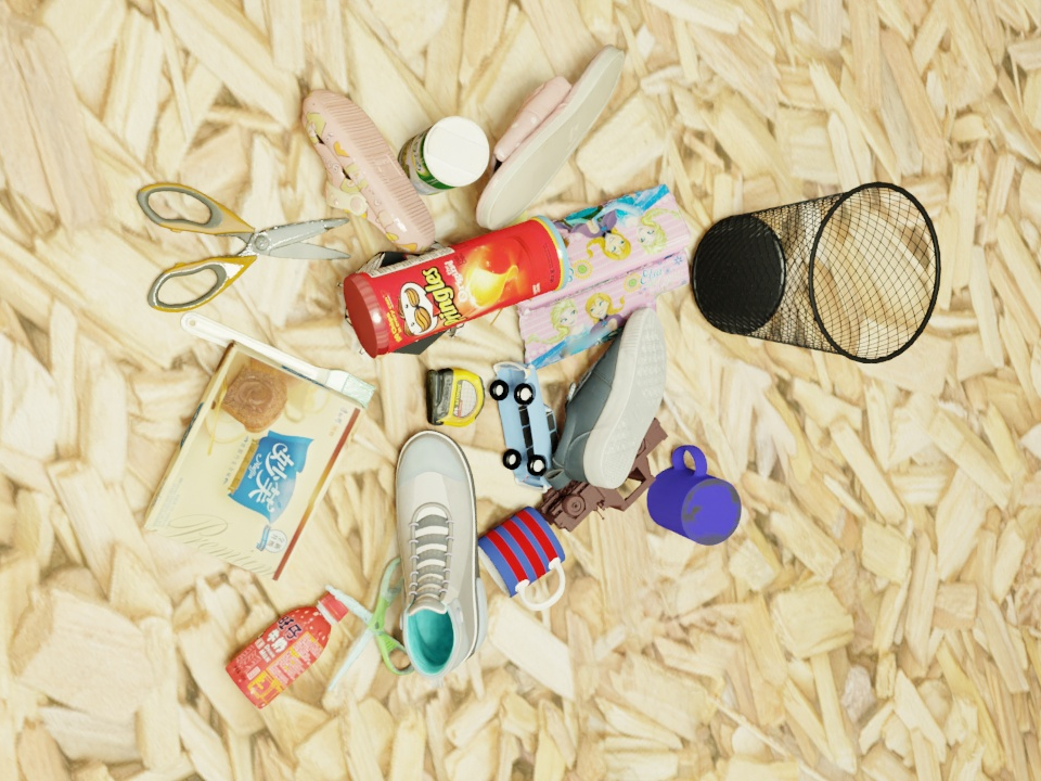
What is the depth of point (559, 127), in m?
1.03
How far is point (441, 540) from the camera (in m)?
0.98
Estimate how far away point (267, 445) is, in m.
1.00
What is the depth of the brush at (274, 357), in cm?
105.6
